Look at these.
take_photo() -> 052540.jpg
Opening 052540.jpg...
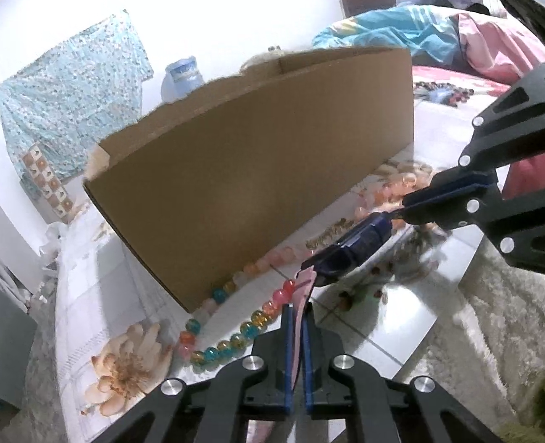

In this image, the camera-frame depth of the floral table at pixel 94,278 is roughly 24.3 cm.
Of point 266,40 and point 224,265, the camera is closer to point 224,265.
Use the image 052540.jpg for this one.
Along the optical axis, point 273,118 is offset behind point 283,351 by 6.5 cm.
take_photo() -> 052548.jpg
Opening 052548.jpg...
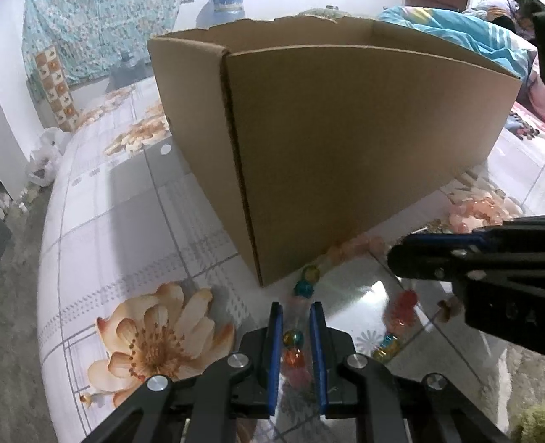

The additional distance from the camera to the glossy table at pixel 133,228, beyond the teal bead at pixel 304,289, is 4.0 cm.
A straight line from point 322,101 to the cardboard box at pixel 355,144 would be 2.8 cm long.
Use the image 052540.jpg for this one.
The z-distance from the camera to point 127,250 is 26.4 cm.
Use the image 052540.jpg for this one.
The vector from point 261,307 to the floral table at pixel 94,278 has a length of 21.6 cm.
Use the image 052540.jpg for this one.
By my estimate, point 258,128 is 14.6 cm from the camera.
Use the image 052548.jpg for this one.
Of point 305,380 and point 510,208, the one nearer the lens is point 305,380.
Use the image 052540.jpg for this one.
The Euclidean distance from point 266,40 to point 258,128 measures 260.1 cm.
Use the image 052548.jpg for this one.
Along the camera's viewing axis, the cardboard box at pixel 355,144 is 9.5 cm out.
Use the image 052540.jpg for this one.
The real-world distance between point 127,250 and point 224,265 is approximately 16.3 cm.
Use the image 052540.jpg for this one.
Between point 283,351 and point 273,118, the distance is 12.7 cm.
